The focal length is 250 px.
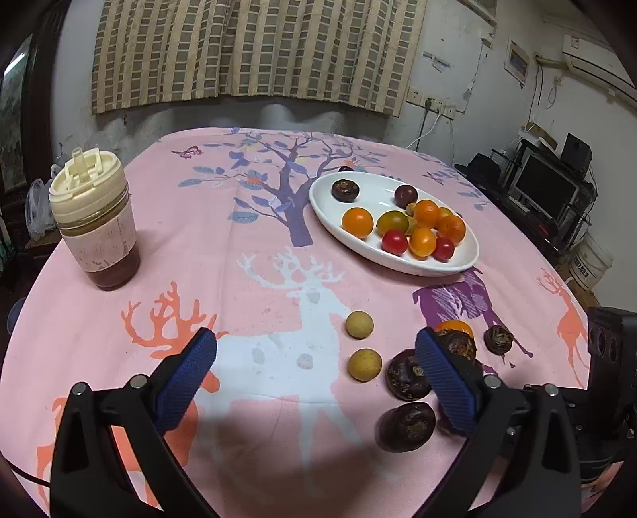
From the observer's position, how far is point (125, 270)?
0.611ft

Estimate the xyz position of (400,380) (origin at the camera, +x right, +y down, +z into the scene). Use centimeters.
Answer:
(6.3, 8.6, 15.7)

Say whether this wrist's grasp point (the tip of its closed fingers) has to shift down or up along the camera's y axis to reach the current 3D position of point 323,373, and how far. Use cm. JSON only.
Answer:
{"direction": "down", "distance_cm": 4.9}

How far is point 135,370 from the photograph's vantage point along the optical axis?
0.441ft

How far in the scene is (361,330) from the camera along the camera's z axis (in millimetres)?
192

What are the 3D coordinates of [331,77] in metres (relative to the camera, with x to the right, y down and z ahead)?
(0.070, -0.789, 0.828)

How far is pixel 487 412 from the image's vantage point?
50 mm

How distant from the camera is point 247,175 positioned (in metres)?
0.39

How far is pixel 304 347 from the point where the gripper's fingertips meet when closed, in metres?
0.07

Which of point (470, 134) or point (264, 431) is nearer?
point (264, 431)

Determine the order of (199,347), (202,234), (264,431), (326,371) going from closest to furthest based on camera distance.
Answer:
1. (199,347)
2. (264,431)
3. (326,371)
4. (202,234)

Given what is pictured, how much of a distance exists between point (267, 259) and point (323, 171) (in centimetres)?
26.9

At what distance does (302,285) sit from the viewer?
0.765ft

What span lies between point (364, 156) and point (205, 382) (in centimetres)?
59.5

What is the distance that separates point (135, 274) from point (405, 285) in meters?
0.29

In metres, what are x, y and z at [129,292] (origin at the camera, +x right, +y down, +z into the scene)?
(-0.178, 0.029, 0.185)

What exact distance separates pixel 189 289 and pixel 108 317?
0.09 meters

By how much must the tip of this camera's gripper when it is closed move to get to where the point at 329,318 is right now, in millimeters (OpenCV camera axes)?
(13, 14, 81)

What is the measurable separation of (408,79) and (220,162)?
0.91 metres

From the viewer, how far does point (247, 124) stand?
0.93 m

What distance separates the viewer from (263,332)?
18.8cm

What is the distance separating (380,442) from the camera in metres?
0.13

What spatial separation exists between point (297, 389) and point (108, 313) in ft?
0.60

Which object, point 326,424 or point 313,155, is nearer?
point 326,424

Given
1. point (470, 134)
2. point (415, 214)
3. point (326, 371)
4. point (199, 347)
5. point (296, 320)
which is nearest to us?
point (199, 347)

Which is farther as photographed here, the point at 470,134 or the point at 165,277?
the point at 470,134

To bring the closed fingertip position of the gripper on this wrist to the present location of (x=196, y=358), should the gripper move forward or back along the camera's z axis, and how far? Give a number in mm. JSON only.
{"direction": "back", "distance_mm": 41}
